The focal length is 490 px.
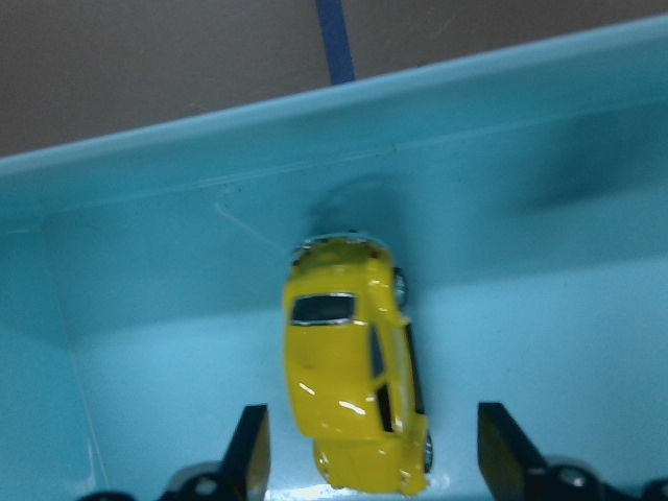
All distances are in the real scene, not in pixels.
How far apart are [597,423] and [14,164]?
0.784 feet

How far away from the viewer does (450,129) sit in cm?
18.7

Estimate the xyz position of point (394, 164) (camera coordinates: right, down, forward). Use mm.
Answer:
(24, -36, 203)

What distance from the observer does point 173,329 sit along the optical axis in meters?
0.234

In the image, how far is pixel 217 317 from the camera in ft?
0.750

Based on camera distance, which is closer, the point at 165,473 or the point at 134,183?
the point at 134,183

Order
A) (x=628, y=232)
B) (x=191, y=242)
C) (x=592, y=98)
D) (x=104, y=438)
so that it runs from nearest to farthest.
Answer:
1. (x=592, y=98)
2. (x=628, y=232)
3. (x=191, y=242)
4. (x=104, y=438)

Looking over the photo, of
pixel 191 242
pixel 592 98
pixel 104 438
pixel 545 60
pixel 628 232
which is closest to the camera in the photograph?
pixel 545 60

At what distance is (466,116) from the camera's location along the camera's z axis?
164mm

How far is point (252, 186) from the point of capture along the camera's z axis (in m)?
0.214

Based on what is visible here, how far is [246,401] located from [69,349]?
0.093 metres

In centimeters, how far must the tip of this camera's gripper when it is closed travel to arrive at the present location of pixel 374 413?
1.4

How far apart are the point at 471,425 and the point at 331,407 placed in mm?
81

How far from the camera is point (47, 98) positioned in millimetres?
229

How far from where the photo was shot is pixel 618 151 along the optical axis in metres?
0.191

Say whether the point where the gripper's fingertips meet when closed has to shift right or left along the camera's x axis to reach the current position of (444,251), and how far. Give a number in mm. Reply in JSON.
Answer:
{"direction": "right", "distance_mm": 34}

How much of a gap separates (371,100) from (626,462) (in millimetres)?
200

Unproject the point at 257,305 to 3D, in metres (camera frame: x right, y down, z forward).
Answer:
(-0.036, 0.025, 0.224)

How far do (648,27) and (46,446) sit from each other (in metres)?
0.268

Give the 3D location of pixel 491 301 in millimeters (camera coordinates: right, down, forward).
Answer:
(66, 22, 208)

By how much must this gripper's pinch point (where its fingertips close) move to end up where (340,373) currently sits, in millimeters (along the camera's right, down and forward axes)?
(-10, -14, 13)

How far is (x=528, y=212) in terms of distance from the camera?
199 millimetres

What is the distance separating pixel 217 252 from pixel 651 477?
8.56 inches

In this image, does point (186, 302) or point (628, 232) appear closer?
point (628, 232)

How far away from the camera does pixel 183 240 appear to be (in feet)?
0.732

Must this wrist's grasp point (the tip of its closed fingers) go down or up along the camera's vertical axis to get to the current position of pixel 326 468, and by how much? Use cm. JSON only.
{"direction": "down", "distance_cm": 2.7}

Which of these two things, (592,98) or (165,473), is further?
(165,473)
